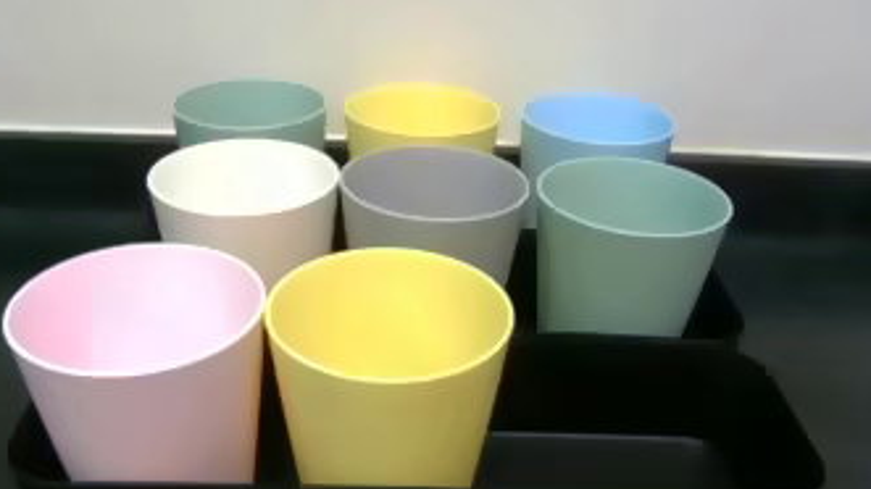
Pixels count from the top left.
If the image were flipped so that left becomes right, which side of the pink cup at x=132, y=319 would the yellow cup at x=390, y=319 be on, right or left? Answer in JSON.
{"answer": "left"}

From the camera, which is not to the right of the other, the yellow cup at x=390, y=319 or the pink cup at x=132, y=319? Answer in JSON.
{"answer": "the pink cup"}

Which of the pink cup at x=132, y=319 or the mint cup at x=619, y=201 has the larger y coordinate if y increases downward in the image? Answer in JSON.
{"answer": "the pink cup"}

